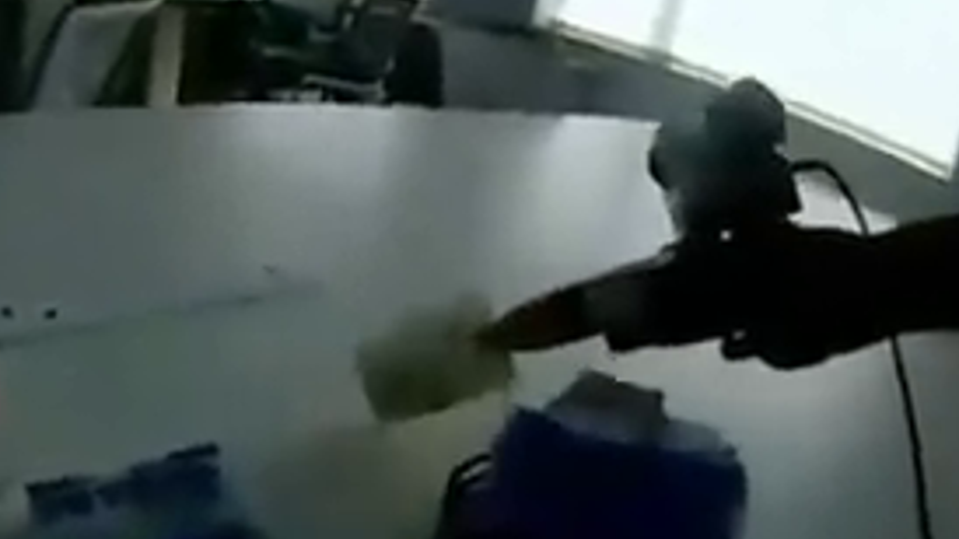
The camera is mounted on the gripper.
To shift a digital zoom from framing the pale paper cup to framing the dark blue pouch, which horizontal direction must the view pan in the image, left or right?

Right

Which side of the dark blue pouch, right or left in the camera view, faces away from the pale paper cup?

Right

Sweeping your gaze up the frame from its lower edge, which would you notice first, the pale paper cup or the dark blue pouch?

The dark blue pouch

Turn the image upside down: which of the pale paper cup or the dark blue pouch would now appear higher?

The dark blue pouch

